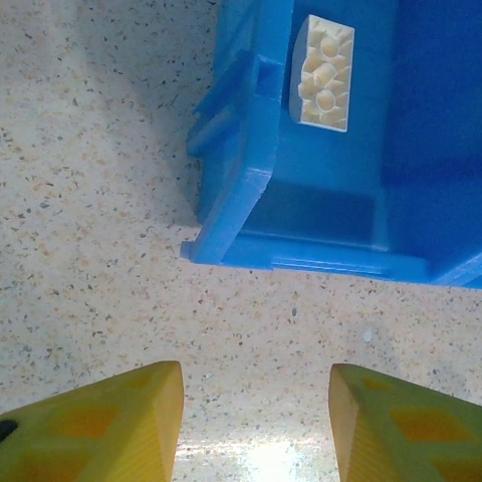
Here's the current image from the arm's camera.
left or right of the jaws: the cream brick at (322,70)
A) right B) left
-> A) right
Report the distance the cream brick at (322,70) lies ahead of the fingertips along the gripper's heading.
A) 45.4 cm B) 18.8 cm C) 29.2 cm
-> B) 18.8 cm
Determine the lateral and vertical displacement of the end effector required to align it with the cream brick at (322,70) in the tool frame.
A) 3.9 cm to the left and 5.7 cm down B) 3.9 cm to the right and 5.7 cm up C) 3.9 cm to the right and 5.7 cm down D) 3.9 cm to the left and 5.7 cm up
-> B) 3.9 cm to the right and 5.7 cm up
